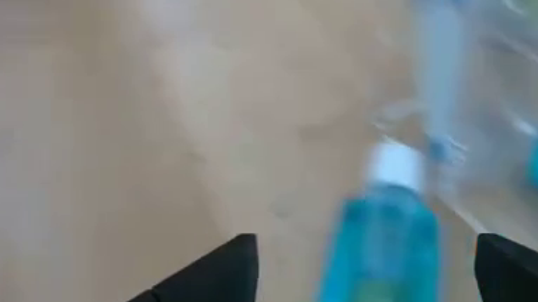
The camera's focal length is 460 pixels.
Prompt: Gripper vs the small blue toothpaste tube at <371, 297> in the camera picture: move up or move down to point straight at it?
Response: down

Prompt: Given the gripper's current pointing direction, how far ahead of the fingertips is the small blue toothpaste tube at <371, 297>?
Response: 0.8 inches

